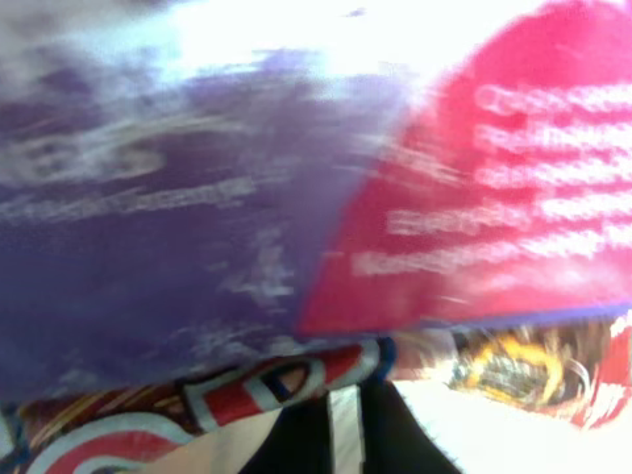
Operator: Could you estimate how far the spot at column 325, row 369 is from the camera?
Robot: 7.3 centimetres
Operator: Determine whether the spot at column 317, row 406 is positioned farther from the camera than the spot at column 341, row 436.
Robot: no
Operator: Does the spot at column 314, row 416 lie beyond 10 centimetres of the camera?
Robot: no
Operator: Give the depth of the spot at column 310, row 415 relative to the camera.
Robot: 6.9 centimetres
